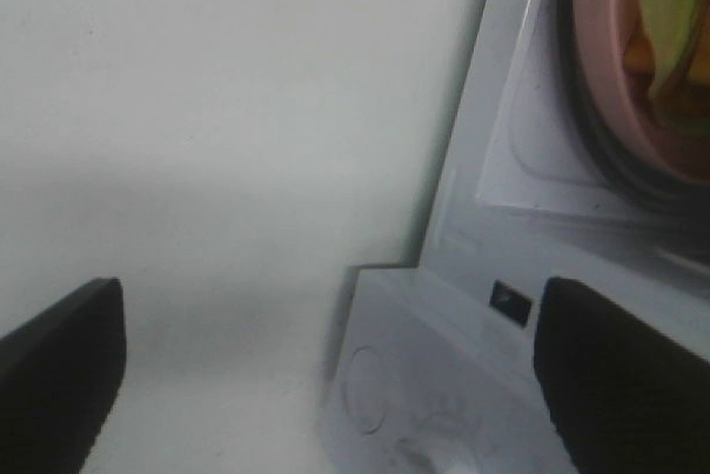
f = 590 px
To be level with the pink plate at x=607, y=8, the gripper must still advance 15 centimetres.
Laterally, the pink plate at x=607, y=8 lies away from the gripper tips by 11 centimetres right.
